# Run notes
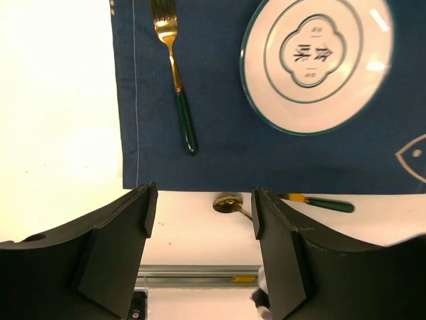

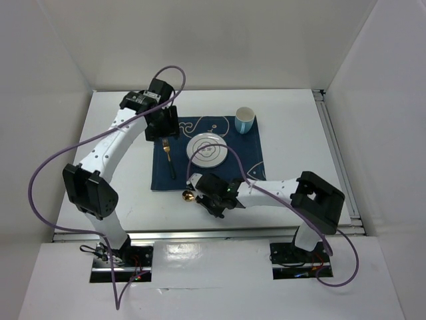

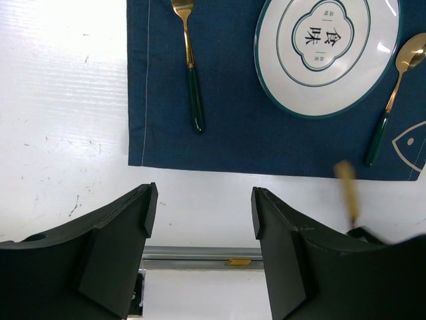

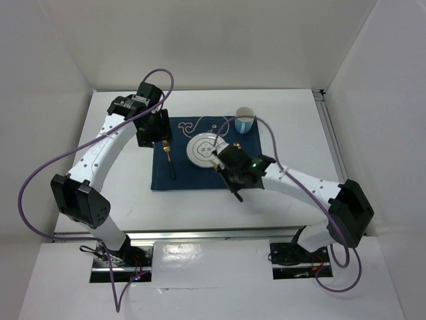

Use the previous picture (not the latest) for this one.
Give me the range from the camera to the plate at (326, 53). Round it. 13 inches
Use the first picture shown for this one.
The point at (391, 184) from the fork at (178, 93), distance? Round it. 14 inches
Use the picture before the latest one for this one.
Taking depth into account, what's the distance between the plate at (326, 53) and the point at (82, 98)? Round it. 12 inches
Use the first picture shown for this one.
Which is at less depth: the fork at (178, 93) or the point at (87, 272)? the point at (87, 272)
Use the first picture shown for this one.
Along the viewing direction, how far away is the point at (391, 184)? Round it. 16 inches
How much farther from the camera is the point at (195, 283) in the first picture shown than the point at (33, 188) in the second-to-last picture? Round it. 4 inches
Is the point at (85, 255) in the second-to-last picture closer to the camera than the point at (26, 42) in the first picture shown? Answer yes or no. yes
